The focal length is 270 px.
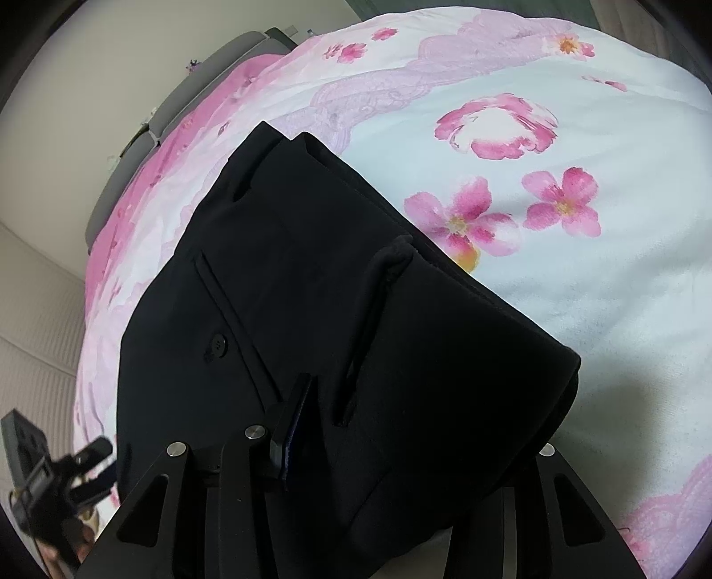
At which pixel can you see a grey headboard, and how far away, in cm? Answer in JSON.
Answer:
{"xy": [178, 116], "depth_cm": 97.3}

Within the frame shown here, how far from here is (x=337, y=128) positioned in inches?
7.12

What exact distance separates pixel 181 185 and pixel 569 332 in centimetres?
51.7

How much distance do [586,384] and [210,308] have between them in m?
0.176

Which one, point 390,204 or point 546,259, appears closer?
point 546,259

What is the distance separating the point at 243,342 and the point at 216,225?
0.270 feet

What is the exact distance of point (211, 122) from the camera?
1.932 ft

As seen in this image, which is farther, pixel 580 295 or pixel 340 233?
pixel 340 233

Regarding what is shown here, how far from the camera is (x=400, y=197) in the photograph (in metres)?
0.128

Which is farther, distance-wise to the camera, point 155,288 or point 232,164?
point 155,288

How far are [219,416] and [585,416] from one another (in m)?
0.154

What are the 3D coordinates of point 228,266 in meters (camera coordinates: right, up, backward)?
(-0.073, 0.023, -0.139)

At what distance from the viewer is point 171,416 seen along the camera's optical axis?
0.136 m

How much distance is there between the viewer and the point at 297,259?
0.377 ft

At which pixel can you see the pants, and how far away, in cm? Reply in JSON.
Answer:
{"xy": [312, 290], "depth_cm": 10.8}

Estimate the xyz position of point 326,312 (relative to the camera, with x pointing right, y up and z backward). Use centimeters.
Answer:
(-1.2, -0.2, -10.2)

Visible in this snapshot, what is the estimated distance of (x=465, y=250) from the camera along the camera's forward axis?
0.105m

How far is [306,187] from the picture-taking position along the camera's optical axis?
0.393ft

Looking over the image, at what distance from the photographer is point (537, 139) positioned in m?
0.094
